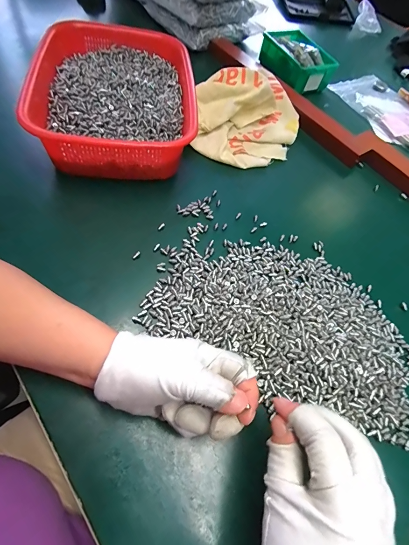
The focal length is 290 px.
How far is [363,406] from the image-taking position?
27.5 centimetres

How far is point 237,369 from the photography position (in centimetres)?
22.5

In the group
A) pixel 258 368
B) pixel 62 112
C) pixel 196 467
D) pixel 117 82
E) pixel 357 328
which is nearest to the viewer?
pixel 196 467

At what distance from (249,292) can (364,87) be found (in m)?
0.61

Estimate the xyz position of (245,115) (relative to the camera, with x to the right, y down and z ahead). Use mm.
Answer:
(69, -261, 473)

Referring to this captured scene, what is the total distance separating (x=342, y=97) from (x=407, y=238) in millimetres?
362

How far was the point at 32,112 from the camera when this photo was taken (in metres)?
0.34

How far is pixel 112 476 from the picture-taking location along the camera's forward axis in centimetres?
22.7

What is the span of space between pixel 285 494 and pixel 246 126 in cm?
49.4

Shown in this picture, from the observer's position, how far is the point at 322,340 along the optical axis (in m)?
0.30

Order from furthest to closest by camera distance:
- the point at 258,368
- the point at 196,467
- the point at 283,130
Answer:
the point at 283,130, the point at 258,368, the point at 196,467

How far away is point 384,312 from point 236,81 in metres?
0.40

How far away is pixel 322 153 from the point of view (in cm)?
48.7

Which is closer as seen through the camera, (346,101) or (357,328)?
(357,328)

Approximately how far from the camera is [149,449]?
0.790ft

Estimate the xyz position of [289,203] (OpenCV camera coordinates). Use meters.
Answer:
(0.123, -0.101, 0.415)

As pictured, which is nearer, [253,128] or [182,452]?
[182,452]

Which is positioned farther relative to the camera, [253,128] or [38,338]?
[253,128]

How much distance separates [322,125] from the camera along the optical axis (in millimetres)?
491

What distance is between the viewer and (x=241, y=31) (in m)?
0.63

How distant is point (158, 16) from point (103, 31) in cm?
23.3

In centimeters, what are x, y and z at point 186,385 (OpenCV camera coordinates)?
(-1.2, 7.6, 19.3)

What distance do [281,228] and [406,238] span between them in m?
0.19
